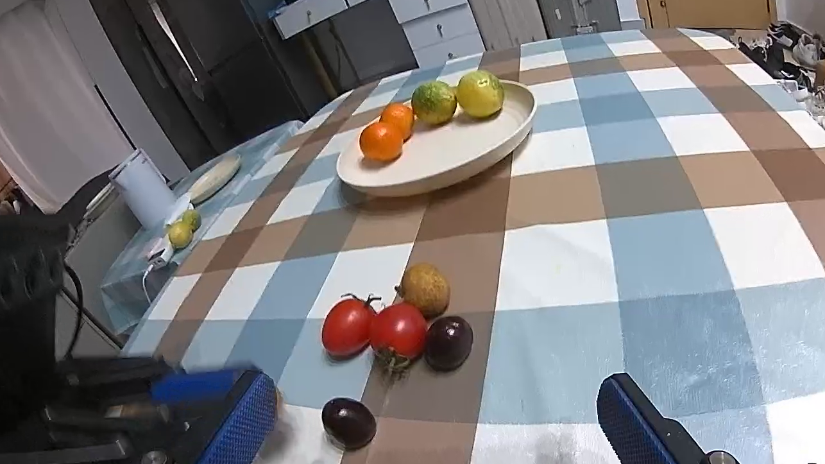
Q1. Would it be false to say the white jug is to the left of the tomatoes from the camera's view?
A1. No

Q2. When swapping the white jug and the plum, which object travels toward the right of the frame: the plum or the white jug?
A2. The white jug

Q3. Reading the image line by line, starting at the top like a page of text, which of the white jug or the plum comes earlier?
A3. The white jug

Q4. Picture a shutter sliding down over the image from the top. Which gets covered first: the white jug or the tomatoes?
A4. The white jug

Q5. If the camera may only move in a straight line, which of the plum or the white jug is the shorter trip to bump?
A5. The plum

